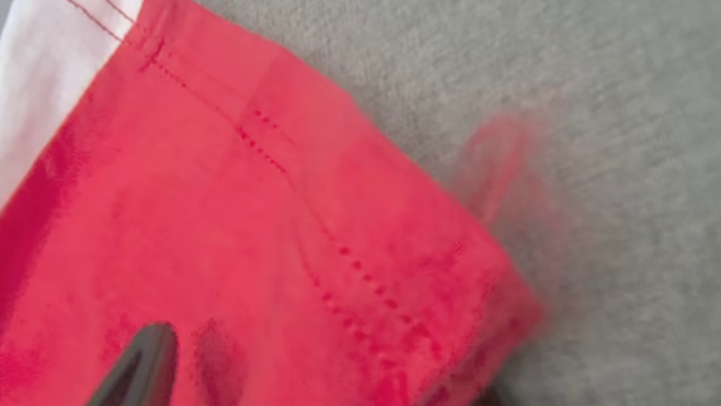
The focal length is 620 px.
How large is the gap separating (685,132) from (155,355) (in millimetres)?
76

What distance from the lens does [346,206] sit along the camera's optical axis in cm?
8.3

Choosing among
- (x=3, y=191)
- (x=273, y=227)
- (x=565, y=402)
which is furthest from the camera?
(x=3, y=191)

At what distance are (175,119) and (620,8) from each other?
83 millimetres

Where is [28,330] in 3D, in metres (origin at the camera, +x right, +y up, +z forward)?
(-0.076, -0.029, 0.132)

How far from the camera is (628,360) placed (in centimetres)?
7.2

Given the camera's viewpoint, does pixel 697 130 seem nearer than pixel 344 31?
Yes

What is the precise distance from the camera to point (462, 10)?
10.3cm

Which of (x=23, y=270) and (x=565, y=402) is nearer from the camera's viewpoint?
(x=565, y=402)

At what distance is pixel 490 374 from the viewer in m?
0.077

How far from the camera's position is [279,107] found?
11.2 cm

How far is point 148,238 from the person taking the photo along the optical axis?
121mm

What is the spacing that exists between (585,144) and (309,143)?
4.3 cm

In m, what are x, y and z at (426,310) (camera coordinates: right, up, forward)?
(0.008, -0.013, 0.076)

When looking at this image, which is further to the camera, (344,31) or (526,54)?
(344,31)

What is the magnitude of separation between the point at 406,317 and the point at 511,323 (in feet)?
0.042

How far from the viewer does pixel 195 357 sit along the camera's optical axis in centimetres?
10.7

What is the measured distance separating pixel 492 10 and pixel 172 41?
0.070 m

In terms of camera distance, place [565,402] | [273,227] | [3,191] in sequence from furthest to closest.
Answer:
[3,191] → [273,227] → [565,402]

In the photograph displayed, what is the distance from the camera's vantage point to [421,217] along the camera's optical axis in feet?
0.257

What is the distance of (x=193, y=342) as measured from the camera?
4.28 inches

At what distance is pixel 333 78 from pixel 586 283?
6.1cm

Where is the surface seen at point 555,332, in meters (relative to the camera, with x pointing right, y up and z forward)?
(0.024, -0.016, 0.078)
